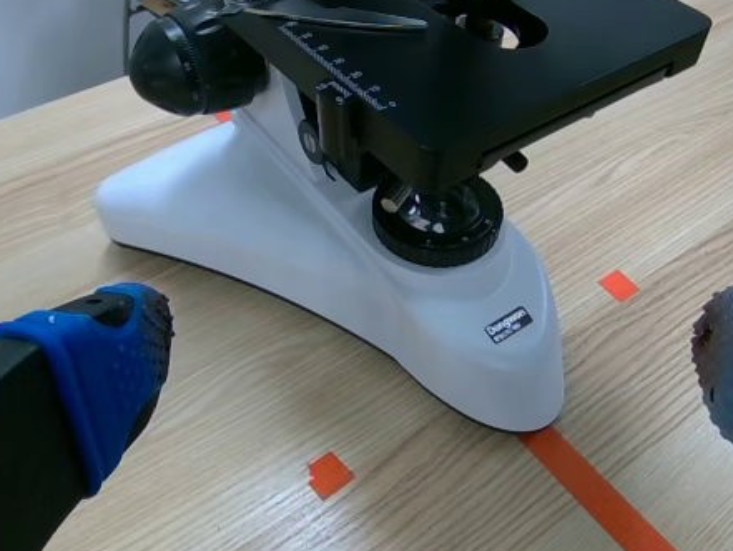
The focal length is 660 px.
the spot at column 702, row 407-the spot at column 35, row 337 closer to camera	The spot at column 35, row 337.
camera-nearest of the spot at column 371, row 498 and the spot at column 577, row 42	The spot at column 577, row 42.
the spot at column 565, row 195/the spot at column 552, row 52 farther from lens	The spot at column 565, row 195.
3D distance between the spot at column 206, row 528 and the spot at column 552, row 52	10.0 in.
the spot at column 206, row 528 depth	12.0 in.
